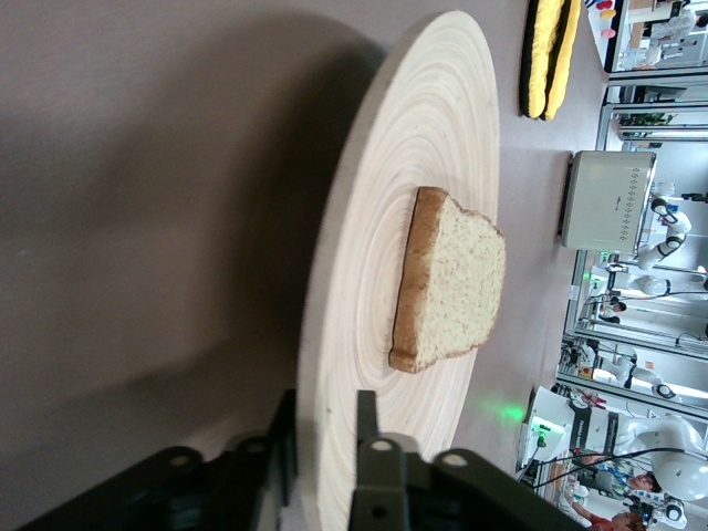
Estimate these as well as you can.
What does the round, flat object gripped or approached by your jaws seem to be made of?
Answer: It seems to be made of pale wood, with visible grain rings.
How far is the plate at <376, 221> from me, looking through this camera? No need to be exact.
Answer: 0.21 meters
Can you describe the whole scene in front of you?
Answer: My camera view is turned sideways, and my black gripper is reaching toward a round, pale board with a slice of bread on it. The board casts a dark shadow on the table, and a yellow and black item and a pale metallic box are also nearby. In the background there are white robot arms, metal framing and a few people.
